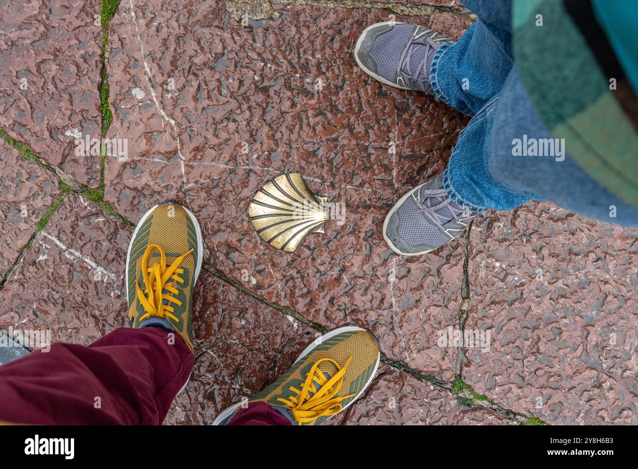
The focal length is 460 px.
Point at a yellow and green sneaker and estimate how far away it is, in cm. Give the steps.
Location: (321, 379)
Endpoints: (213, 424), (378, 344)
Span in pixels = √((378 - 213)² + (424 - 344)²) = 183 px
True span ≈ 27.8 cm
Depth = focal length × true span / span in pixels = 460 × 27.8 / 183 = 69.9 cm
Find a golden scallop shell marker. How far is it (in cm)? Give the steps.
Location: (287, 212)
Endpoints: (251, 223), (325, 201)
Span in pixels = √((325 - 251)² + (223 - 201)²) = 77 px
True span ≈ 12.2 cm
Depth = focal length × true span / span in pixels = 460 × 12.2 / 77 = 72.9 cm
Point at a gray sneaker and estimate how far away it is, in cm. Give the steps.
Location: (399, 54)
Endpoints: (356, 45), (431, 61)
Span in pixels = √((431 - 356)² + (61 - 45)²) = 77 px
True span ≈ 11.6 cm
Depth = focal length × true span / span in pixels = 460 × 11.6 / 77 = 69.3 cm
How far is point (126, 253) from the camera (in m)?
0.72
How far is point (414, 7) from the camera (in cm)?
73.1
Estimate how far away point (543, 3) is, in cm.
31.5
